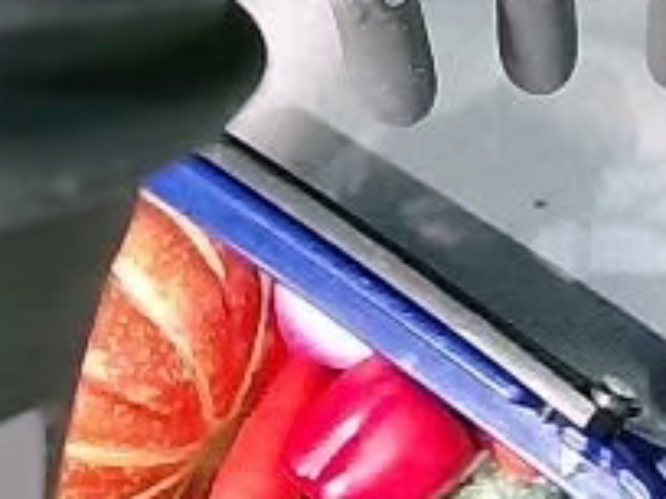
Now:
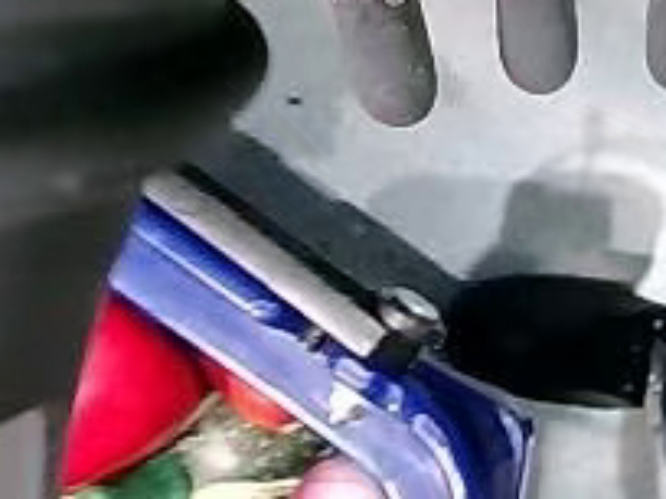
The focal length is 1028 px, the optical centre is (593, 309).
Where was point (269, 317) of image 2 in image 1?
[516, 398]
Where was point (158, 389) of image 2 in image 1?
[443, 448]
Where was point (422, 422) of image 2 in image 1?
[626, 476]
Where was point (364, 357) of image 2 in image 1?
[582, 427]
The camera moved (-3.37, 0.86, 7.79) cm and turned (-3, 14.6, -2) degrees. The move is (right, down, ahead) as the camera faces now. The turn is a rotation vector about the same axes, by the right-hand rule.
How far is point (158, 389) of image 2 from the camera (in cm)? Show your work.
Same point in image 1: (443, 448)
Lens distortion: small
Corrected for the turn = (443, 448) rotated by (3, -14.6, 2) degrees = (156, 391)
Shift in x = 156 - 158 = -2 px, too small to triangulate
Estimated depth ≈ 37.0 cm
